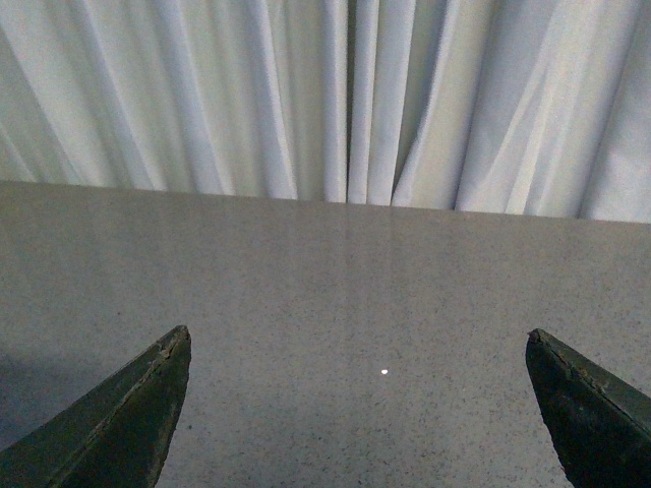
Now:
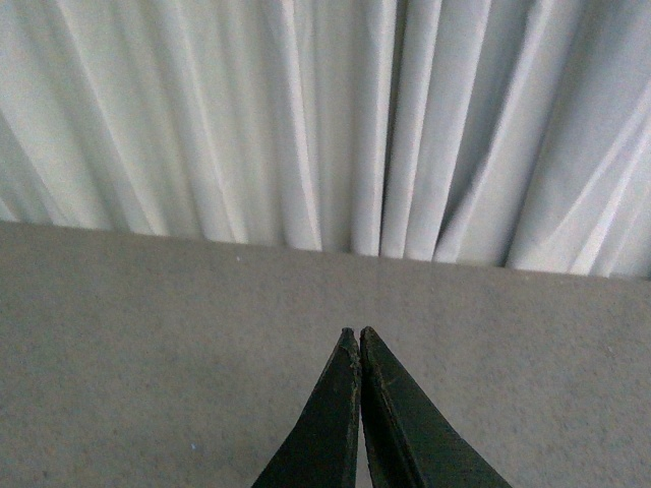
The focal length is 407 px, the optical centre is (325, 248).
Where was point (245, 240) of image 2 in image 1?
[232, 192]
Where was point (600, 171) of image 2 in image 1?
[517, 117]
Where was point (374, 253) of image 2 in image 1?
[342, 200]
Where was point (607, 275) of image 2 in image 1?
[538, 215]
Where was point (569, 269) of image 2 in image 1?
[505, 209]
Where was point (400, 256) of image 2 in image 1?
[363, 202]
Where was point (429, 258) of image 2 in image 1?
[388, 203]
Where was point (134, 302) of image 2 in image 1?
[136, 235]
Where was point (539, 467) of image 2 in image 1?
[450, 333]
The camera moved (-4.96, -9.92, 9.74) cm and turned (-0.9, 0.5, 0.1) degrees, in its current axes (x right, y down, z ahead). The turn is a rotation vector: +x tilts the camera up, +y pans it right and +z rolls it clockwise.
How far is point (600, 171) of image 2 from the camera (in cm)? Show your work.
Match in image 1: (517, 117)
Lens distortion: small
With the camera's turn undone = (517, 117) rotated by (0.9, -0.5, -0.1) degrees = (513, 110)
Shift in x = 513 − 600 = -87 px
Pixels from centre = 513 − 325 = 188 px
Depth = (focal length × move right − pixels from centre × move ahead) ÷ shift = (407 × (-4.96) − 188 × 9.74) ÷ (-87) = (-2018.72 − 1831.12) ÷ (-87) = -3849.84 ÷ (-87) = 44.3 cm
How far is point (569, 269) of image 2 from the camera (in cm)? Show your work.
Match in image 1: (505, 209)
Lens distortion: small
With the camera's turn undone = (505, 209) rotated by (0.9, -0.5, -0.1) degrees = (501, 202)
Shift in x = 501 − 569 = -68 px
Pixels from centre = 501 − 325 = 176 px
Depth = (focal length × move right − pixels from centre × move ahead) ÷ shift = (407 × (-4.96) − 176 × 9.74) ÷ (-68) = (-2018.72 − 1714.24) ÷ (-68) = -3732.96 ÷ (-68) = 54.9 cm
